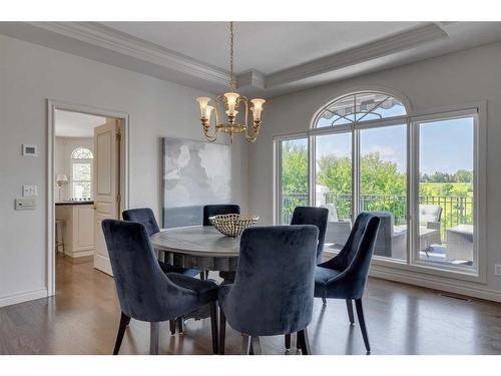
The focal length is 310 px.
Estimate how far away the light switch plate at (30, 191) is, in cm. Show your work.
Edges: (22, 191), (37, 191)
True size: about 15.8 cm
Size in the image = 37 - 22 = 15 px
Distance = focal length * true size / size in the image = 310 * 15.8 / 15 = 326.5 cm
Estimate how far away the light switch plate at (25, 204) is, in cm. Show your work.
Edges: (14, 204), (36, 203)
True size: about 22.2 cm
Size in the image = sqrt((36 - 14)^2 + (204 - 203)^2) = 22 px
Distance = focal length * true size / size in the image = 310 * 22.2 / 22 = 312.8 cm
